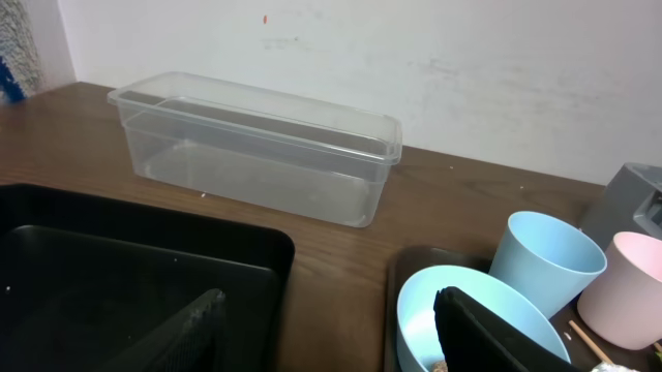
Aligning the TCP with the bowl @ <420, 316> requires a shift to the right.
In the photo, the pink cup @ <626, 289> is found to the right of the gripper.
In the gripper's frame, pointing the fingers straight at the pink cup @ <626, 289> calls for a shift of 24 cm to the right and 13 cm down.
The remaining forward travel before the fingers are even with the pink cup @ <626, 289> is 14 cm.
